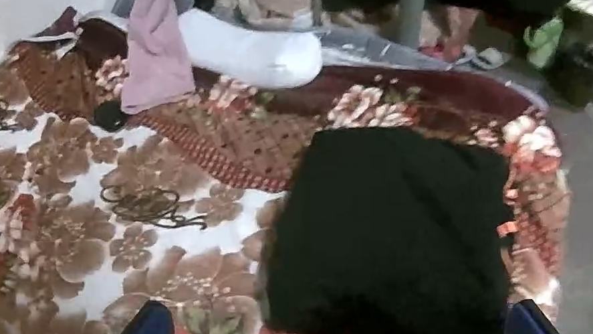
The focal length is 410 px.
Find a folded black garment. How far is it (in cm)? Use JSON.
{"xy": [392, 239], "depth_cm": 48.0}
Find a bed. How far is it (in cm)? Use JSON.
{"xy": [18, 233], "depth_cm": 56.5}
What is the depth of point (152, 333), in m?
0.100
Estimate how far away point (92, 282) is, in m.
0.518
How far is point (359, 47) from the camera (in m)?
0.840
